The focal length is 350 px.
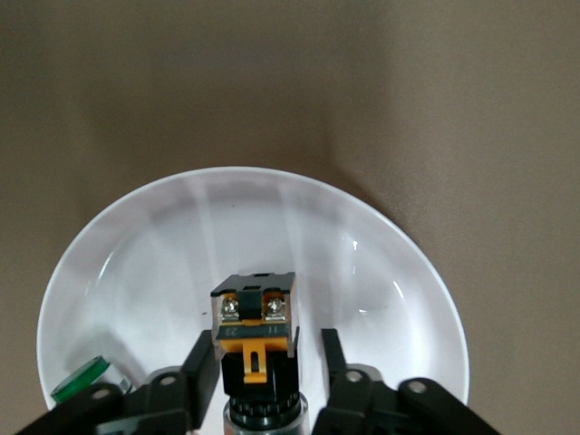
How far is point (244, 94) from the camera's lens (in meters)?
0.144

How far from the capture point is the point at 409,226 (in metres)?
0.151

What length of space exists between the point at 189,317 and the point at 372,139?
0.371 ft

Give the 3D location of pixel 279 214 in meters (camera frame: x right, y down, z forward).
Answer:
(-0.005, -0.002, 0.145)

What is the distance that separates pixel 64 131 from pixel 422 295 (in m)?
0.169

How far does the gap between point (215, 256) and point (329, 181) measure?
0.059 metres

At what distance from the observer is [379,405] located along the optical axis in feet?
0.349

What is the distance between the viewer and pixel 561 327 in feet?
0.510

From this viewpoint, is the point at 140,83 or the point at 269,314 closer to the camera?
the point at 269,314

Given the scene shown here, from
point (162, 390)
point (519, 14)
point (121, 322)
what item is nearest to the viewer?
point (162, 390)

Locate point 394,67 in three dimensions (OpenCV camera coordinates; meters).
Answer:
(0.041, -0.060, 0.138)

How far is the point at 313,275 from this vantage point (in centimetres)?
15.3

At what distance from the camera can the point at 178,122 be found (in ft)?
0.485

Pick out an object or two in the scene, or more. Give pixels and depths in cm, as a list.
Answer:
- orange switch [256,332]: 12.1 cm
- white dish [381,271]: 14.8 cm

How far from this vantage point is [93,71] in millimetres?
145

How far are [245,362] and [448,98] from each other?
127 millimetres

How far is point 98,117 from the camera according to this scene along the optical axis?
0.149 m
